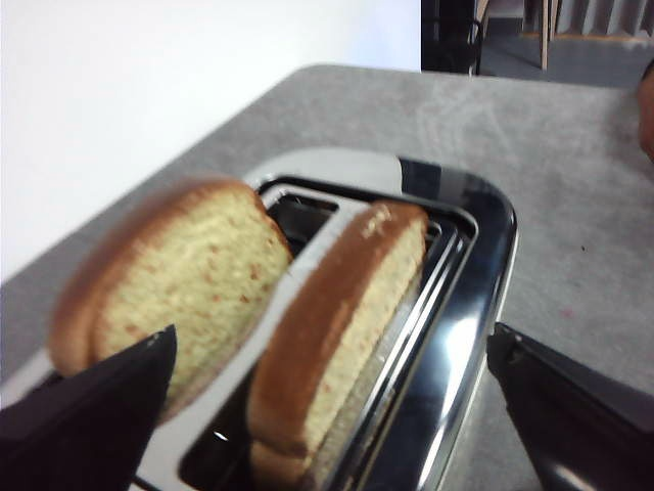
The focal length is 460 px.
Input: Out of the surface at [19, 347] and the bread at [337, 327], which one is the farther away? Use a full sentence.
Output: Checking the surface at [19, 347] against the bread at [337, 327], the farther from the camera turns out to be the surface at [19, 347].
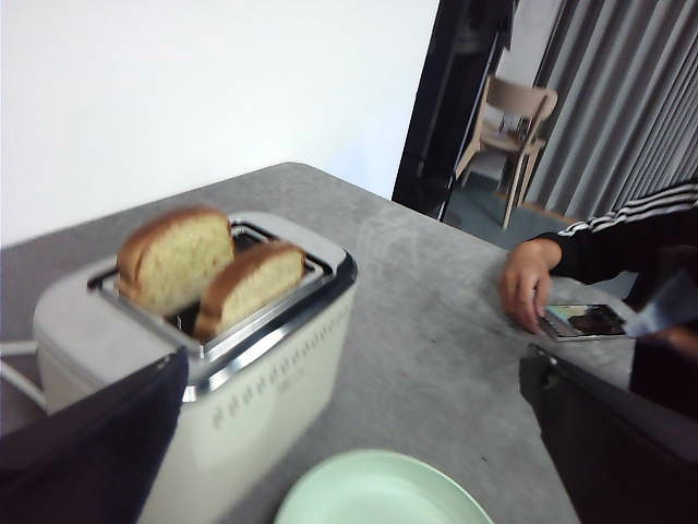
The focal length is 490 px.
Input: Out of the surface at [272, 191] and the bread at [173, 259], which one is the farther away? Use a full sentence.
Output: Checking the surface at [272, 191] against the bread at [173, 259], the farther from the camera turns out to be the surface at [272, 191].
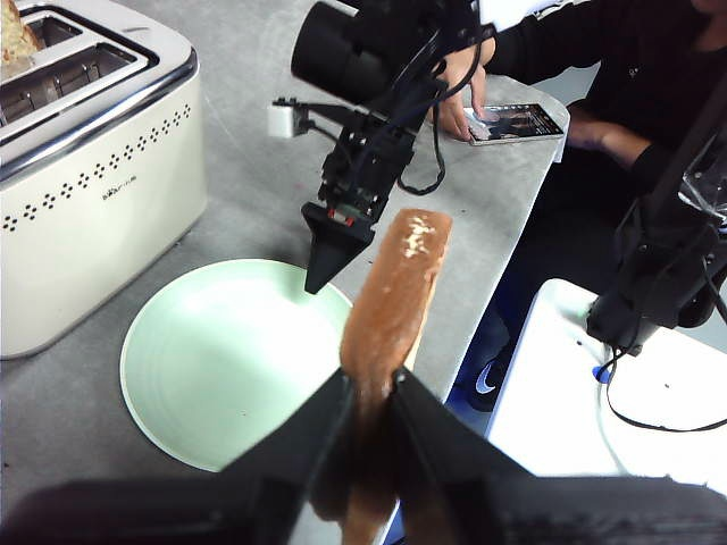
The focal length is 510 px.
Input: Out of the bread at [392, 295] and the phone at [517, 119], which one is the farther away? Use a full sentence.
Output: Checking the bread at [392, 295] against the phone at [517, 119], the farther from the camera turns out to be the phone.
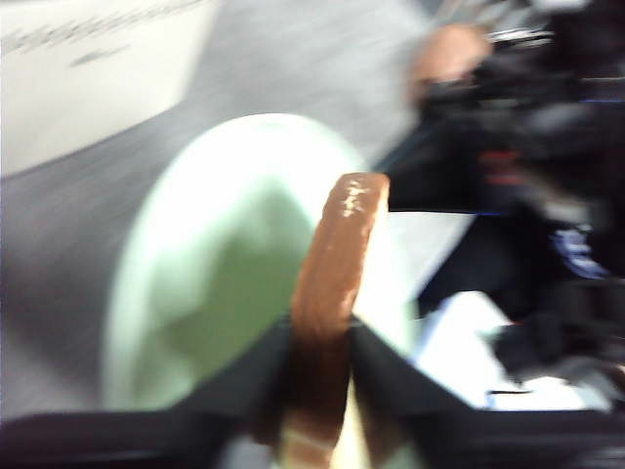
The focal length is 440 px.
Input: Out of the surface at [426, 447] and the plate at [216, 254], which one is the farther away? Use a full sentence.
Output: Checking the surface at [426, 447] against the plate at [216, 254], the farther from the camera turns out to be the plate at [216, 254].
